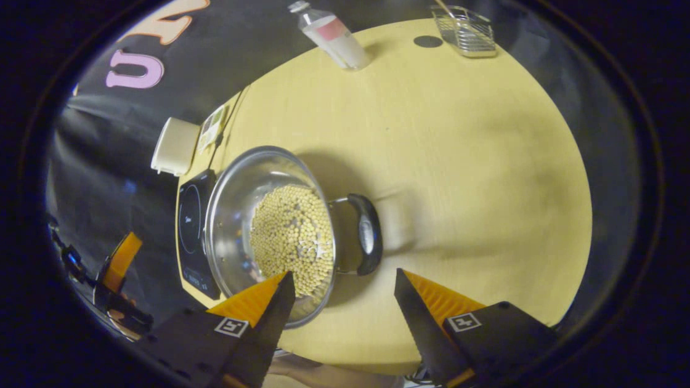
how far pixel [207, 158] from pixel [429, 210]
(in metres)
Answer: 0.623
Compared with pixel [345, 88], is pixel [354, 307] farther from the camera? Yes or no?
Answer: No.
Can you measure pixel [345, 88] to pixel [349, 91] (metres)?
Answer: 0.012
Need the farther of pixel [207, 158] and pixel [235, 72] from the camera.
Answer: pixel [207, 158]
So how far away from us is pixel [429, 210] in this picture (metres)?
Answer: 0.198
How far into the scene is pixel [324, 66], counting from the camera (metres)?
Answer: 0.328
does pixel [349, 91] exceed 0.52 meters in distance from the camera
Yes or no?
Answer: No.
